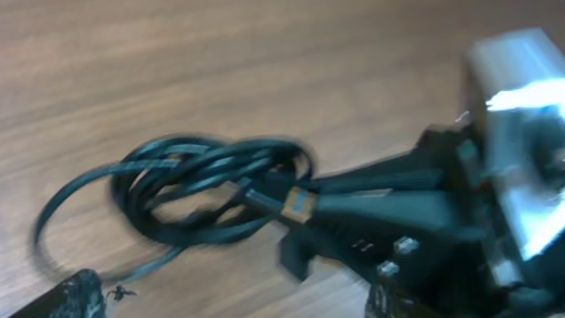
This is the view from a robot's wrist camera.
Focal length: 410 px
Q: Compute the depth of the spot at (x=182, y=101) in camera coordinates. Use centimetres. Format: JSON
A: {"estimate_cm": 40.7}
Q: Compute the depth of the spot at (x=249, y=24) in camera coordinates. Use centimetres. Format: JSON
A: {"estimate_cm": 48.0}
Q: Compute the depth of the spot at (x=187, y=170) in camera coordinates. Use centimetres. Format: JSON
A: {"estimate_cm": 18.8}
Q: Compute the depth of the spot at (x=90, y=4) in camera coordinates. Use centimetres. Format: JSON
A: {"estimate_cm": 42.4}
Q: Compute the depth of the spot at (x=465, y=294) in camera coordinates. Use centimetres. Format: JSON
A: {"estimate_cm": 19.5}
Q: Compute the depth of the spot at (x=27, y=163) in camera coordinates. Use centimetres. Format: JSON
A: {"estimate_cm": 33.2}
